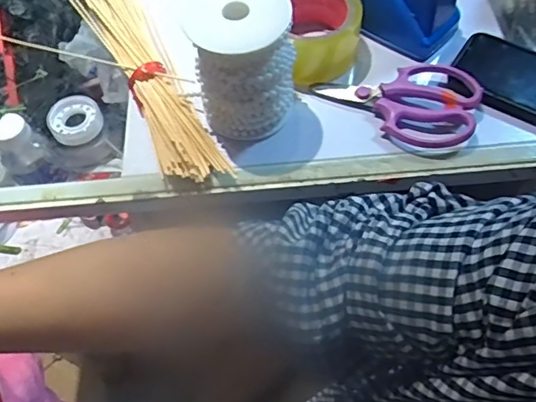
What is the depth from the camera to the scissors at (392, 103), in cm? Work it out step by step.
Edge pixels: (309, 89), (475, 109)
Physical span across the line of sight: about 16.4 cm
Apparent span = sqrt((475 - 309)^2 + (109 - 89)^2) = 167 px
Focal length: about 520 px
Distance from the camera = focal length * physical span / apparent span = 520 * 16.4 / 167 = 51.1 cm
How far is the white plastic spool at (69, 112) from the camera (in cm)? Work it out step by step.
Edge pixels: (46, 120), (103, 120)
Physical span across the line of sight: about 5.8 cm
Apparent span = 103 - 46 = 57 px
Distance from the camera = focal length * physical span / apparent span = 520 * 5.8 / 57 = 52.9 cm
